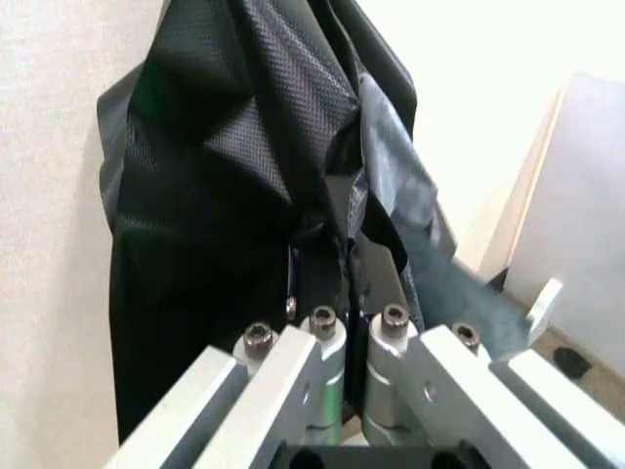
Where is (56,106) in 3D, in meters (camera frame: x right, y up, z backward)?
(-0.172, 0.065, -0.206)

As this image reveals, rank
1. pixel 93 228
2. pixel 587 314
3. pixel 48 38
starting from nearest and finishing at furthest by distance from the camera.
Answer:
pixel 48 38
pixel 93 228
pixel 587 314

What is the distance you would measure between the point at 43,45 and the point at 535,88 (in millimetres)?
660

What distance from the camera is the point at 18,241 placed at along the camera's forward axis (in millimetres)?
221

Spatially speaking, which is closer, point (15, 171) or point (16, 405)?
point (15, 171)

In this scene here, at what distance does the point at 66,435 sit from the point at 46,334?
3.65 inches

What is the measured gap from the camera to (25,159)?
20.7cm

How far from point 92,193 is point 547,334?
87.2 centimetres

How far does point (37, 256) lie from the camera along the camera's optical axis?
0.230 m

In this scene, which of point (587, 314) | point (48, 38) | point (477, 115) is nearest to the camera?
point (48, 38)

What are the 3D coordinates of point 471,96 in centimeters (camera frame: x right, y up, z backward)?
(22.7, 15.2, -44.9)

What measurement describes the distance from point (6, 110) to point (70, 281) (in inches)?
4.03

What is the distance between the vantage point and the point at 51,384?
0.882ft

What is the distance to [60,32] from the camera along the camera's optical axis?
0.194m

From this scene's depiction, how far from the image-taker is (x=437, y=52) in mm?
381

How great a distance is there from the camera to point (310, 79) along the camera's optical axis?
0.417 ft

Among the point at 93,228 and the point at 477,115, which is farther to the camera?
the point at 477,115

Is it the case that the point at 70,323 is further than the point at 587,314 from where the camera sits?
No

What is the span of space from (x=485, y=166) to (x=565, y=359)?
0.400 meters

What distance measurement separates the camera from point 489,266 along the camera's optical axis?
713 mm

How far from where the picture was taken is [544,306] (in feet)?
2.238

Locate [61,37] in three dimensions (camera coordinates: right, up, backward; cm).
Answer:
(-16.1, 9.5, -19.5)

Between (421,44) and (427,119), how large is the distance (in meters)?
0.078
